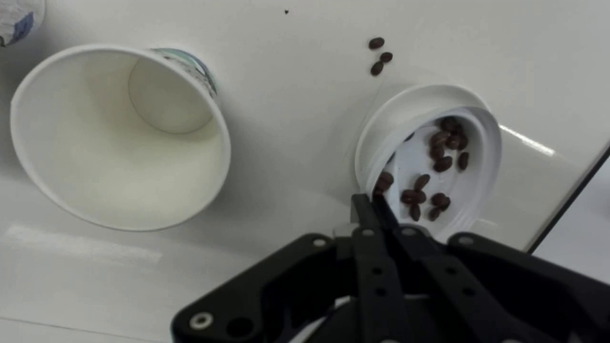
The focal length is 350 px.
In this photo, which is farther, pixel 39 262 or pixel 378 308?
pixel 39 262

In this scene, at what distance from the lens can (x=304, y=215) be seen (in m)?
0.321

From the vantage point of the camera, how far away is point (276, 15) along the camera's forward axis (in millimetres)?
245

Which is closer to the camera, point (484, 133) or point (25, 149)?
point (25, 149)

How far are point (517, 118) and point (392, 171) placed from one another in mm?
198

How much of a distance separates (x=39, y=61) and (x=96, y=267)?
0.577 feet

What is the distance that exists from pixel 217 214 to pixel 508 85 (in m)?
0.271

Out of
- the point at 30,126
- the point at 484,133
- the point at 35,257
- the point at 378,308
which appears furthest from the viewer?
the point at 35,257

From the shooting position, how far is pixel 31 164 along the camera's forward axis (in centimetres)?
15.0

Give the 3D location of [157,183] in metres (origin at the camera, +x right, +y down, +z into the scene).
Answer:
(-0.086, 0.006, 0.202)

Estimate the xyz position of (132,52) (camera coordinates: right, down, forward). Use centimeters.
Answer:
(-6.8, -4.8, 13.7)

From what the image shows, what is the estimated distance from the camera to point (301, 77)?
0.267 meters

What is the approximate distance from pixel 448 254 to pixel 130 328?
1.143 ft

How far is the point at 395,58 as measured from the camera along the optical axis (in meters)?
0.271

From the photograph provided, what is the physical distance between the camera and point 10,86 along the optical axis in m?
0.240

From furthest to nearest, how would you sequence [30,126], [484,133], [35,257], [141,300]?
[141,300]
[35,257]
[484,133]
[30,126]

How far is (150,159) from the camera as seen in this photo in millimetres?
222

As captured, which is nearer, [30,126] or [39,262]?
[30,126]

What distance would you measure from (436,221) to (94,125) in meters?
0.204

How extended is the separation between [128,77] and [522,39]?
0.297 m

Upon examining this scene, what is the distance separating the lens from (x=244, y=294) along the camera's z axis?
0.095 m

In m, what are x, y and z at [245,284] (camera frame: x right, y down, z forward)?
(-0.017, 0.031, 0.099)

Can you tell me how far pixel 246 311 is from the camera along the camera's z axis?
0.089 metres
